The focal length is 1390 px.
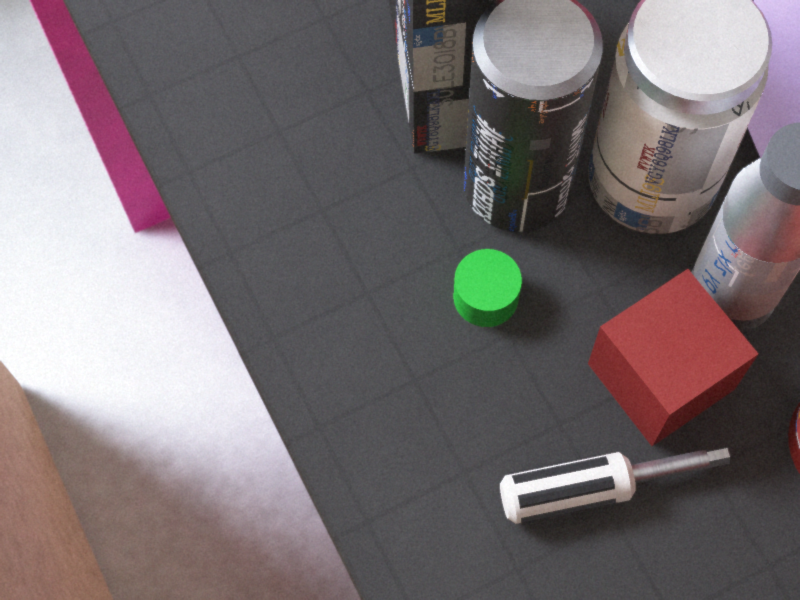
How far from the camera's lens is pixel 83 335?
4.998ft

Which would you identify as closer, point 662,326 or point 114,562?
point 662,326

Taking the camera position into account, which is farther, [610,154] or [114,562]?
[114,562]

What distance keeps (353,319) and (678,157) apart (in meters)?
0.171

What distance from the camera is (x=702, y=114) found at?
0.570 metres

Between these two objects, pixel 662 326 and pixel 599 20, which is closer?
pixel 662 326

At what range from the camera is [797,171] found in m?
0.538

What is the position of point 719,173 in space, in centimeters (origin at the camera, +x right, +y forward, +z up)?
(14.5, 62.9, 5.7)

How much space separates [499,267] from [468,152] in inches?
2.18

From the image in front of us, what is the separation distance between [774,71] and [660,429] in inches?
8.00

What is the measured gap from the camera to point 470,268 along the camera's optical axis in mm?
649

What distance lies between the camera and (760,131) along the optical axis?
0.679 meters

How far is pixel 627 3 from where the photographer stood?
72.8cm

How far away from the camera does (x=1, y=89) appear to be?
5.387 ft

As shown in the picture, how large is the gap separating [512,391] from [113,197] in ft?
3.361

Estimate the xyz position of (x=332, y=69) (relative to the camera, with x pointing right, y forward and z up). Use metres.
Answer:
(-0.035, 0.715, 0.119)

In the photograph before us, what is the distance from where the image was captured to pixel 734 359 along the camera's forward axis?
601 millimetres

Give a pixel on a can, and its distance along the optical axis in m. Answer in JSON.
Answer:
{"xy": [528, 109], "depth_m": 0.565}

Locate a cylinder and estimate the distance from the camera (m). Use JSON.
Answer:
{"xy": [487, 287], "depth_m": 0.645}
